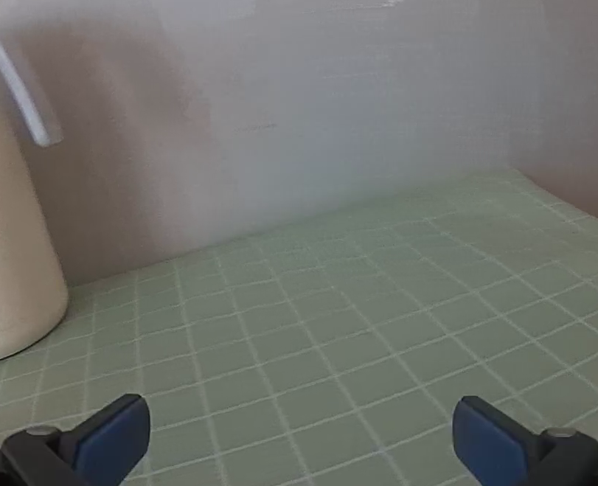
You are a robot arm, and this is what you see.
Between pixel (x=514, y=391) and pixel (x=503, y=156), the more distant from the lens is pixel (x=503, y=156).
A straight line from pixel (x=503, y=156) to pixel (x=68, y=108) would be 44.6 cm long.
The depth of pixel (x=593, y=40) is 55.9 cm.
